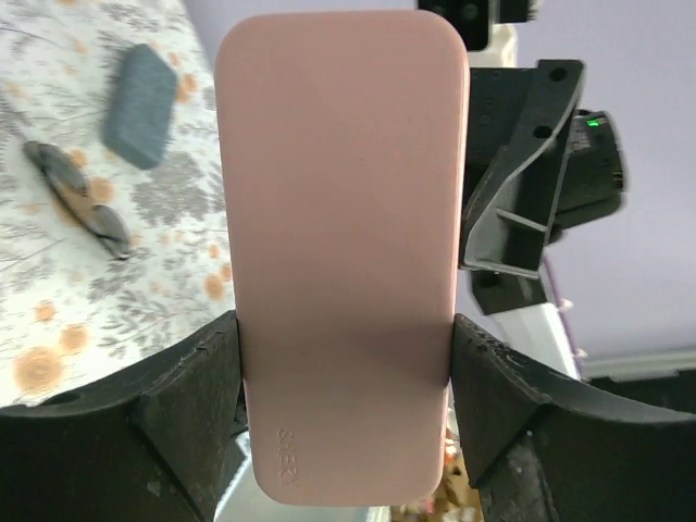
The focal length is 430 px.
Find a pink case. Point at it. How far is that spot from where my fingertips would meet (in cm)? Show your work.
Where the fingertips would meet: at (344, 320), depth ≈ 14.9 cm
Pink case: at (343, 251), depth ≈ 13.1 cm
Forward = object depth - fingertip depth = 13.1 - 14.9 = -1.8 cm
Right of the fingertips ≈ 0.0 cm
Down from the fingertips ≈ -2.3 cm
Total distance = √(forward² + right² + down²) = √((-1.8)² + 0.0² + (-2.3)²) = 2.9 cm
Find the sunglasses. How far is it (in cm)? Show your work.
Pixel: (77, 201)
Edge pixels: (65, 209), (87, 190)
Apparent size = √((87 - 65)² + (209 - 190)²) = 29 px
True size ≈ 3.2 cm
Distance from the camera = focal length · true size / apparent size = 430 · 3.2 / 29 = 47.4 cm
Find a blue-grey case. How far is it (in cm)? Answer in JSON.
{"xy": [139, 104], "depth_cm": 51.9}
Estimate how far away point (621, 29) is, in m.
0.57
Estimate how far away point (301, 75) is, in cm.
11.8
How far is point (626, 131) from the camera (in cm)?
62.3
